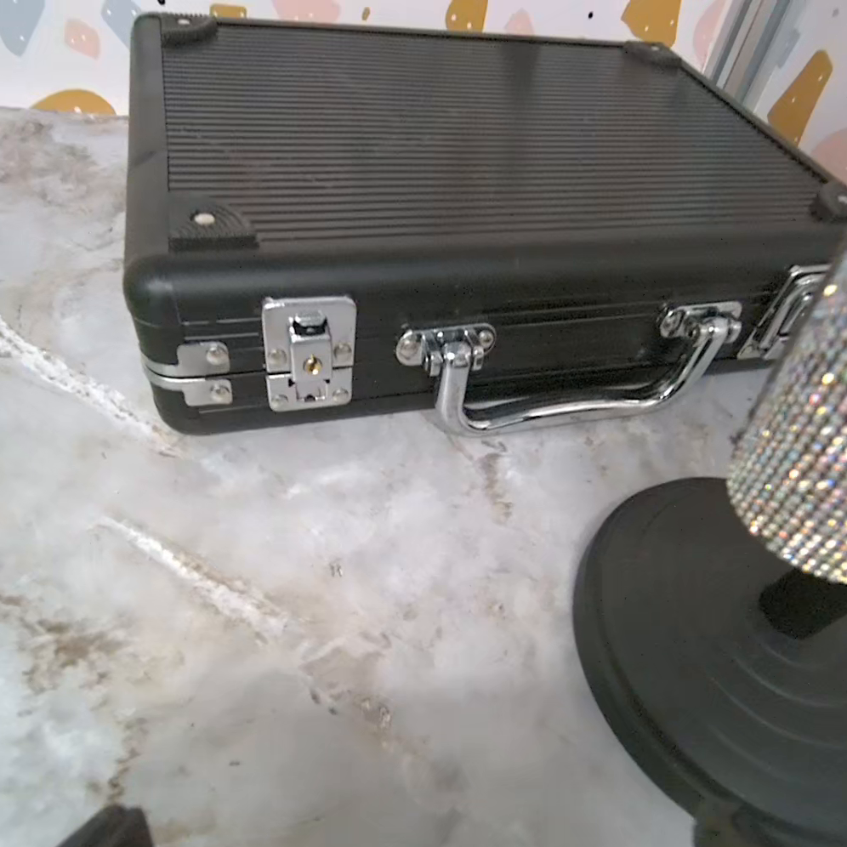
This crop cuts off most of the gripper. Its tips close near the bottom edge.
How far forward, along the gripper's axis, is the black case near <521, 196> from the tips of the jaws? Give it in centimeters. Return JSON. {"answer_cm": 16.9}
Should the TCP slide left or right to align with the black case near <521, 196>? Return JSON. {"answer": "right"}
